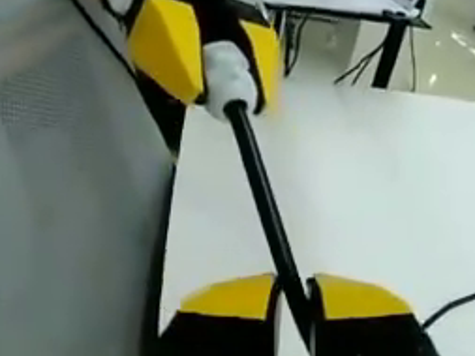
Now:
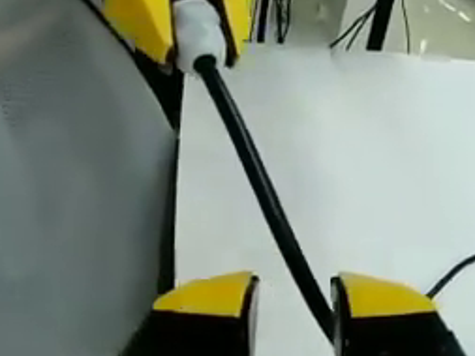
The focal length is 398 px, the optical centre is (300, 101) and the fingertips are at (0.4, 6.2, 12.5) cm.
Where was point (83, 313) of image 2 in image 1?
[69, 330]
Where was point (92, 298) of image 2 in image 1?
[79, 317]
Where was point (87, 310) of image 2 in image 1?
[73, 327]
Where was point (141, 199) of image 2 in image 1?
[134, 222]
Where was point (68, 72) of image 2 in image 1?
[71, 92]
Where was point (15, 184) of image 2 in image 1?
[11, 200]
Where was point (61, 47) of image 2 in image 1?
[65, 68]
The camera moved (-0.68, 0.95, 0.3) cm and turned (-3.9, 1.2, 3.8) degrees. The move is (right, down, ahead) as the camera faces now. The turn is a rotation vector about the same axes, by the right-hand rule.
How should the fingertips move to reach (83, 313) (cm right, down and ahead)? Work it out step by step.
Match in image 1: (69, 330)
Lens distortion: too large to triangulate
Depth by eye: about 19.9 cm
Right of the camera: about -13.8 cm
Down from the camera: about 13.6 cm
Offset = (right, down, depth) - fingertips = (-13.8, 13.6, 19.9) - (0.4, 6.2, 12.5) = (-14.2, 7.4, 7.4) cm
Would closing now pinch that exact spot? no
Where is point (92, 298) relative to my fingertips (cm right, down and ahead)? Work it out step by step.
Match in image 1: (79, 317)
Lens distortion: too large to triangulate
Depth by eye: about 21.3 cm
Right of the camera: about -13.7 cm
Down from the camera: about 13.1 cm
Offset = (right, down, depth) - fingertips = (-13.7, 13.1, 21.3) - (0.4, 6.2, 12.5) = (-14.1, 6.9, 8.8) cm
Would closing now pinch that exact spot? no
